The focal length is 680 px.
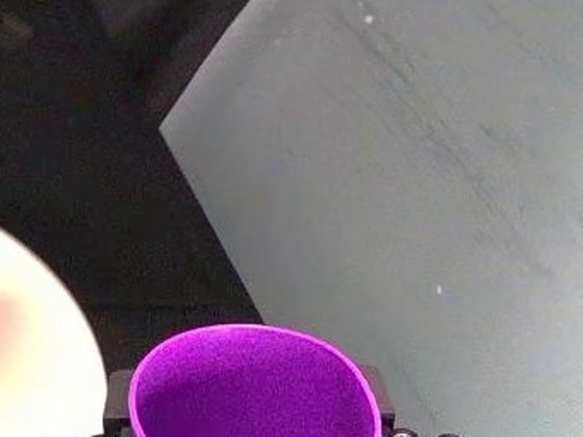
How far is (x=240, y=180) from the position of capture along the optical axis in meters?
0.936

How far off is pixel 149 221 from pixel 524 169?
1.361 feet

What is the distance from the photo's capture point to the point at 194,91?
39.67 inches

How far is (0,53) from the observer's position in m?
0.507

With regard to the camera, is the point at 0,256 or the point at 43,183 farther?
the point at 43,183

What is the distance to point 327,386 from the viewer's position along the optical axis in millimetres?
161

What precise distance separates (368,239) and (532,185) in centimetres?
19.0

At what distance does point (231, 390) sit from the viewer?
16.6 cm

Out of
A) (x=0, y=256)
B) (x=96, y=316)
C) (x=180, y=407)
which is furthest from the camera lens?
(x=96, y=316)

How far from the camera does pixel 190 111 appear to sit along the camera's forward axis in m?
1.008

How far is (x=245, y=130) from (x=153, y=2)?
0.222 meters

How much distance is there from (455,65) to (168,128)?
0.452m

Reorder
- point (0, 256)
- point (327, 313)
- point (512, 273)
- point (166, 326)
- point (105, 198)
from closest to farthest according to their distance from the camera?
point (0, 256), point (166, 326), point (105, 198), point (512, 273), point (327, 313)

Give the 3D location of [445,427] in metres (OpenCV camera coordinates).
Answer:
(0.155, 0.214, 0.749)

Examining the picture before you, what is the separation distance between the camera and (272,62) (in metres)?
0.929

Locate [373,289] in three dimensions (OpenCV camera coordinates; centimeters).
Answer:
(9.1, 8.0, 80.8)

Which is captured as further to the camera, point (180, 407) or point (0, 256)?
point (0, 256)

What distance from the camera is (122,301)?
1.416ft

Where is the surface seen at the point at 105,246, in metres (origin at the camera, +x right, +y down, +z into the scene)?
(-0.127, 0.019, 0.452)

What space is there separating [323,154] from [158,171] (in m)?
0.339

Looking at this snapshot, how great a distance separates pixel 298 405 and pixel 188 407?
0.026 meters

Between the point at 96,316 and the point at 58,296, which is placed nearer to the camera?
the point at 58,296

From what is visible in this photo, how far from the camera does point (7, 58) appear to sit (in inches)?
20.17
